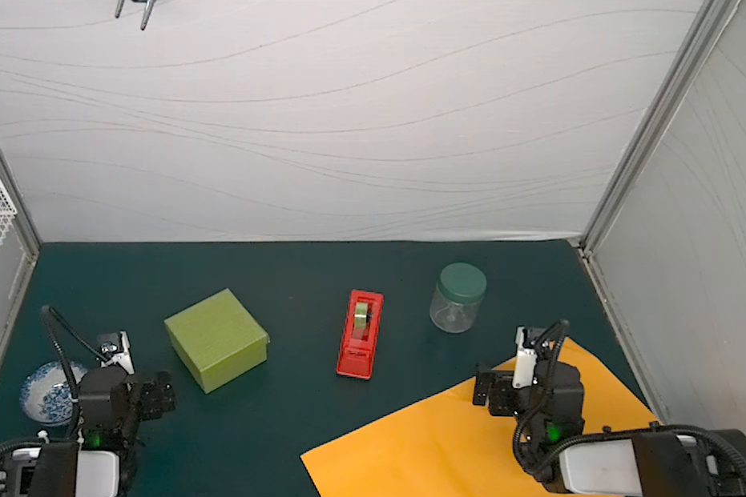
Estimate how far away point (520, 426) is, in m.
0.82
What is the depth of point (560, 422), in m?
0.76
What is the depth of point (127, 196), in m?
1.17
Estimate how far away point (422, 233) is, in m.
1.26
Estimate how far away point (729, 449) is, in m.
0.48
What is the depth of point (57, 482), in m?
0.49
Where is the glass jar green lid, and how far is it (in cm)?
(457, 291), 103.5 cm
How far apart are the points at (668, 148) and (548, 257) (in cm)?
30.2
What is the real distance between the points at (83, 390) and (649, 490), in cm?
61.9
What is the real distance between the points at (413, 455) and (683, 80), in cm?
76.6
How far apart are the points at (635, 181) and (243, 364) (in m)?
0.83
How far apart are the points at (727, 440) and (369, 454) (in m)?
0.53
